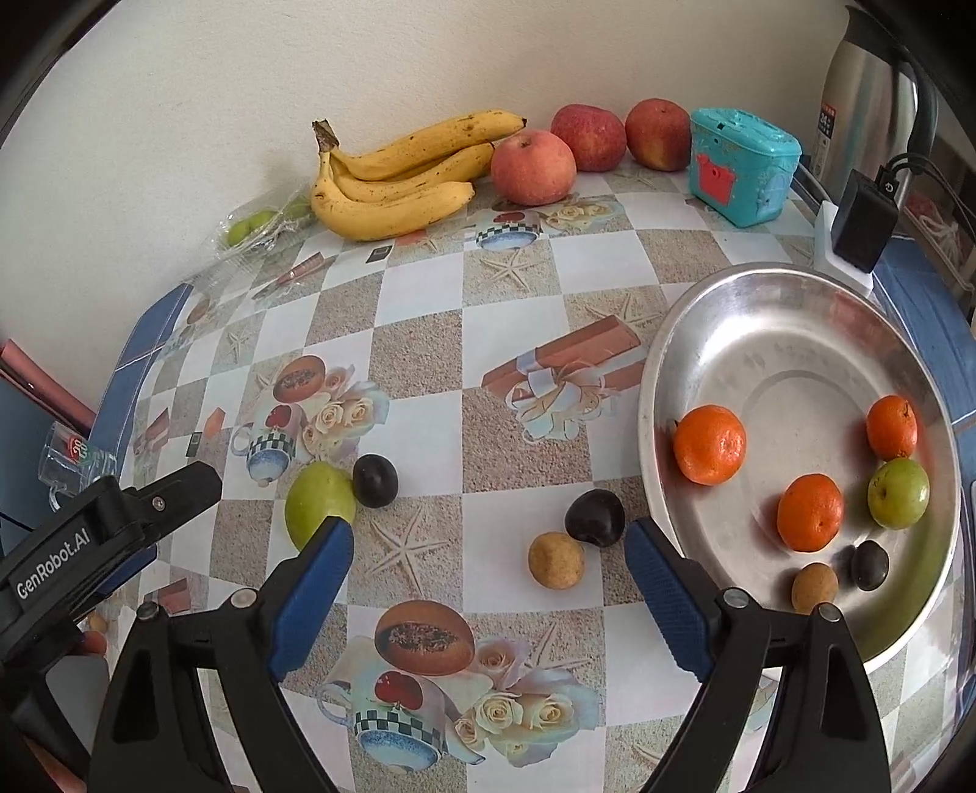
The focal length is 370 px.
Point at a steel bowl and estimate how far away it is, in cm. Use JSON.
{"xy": [770, 342], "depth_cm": 17.8}
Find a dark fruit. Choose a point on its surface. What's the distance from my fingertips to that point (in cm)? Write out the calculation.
Where the fingertips would meet: pixel (489, 522), depth ≈ 12.9 cm
Dark fruit: pixel (374, 474), depth ≈ 18.0 cm
Forward = object depth − fingertip depth = 18.0 − 12.9 = 5.1 cm
Right of the fingertips ≈ -5.7 cm
Down from the fingertips ≈ -0.9 cm
Distance = √(forward² + right² + down²) = √(5.1² + (-5.7)² + (-0.9)²) = 7.7 cm
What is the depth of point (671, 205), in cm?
24.8
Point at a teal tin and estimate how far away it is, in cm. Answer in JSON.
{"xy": [743, 161], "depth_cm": 17.2}
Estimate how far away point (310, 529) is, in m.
0.17
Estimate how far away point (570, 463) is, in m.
0.18
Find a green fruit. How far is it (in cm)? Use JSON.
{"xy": [320, 494], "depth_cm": 17.1}
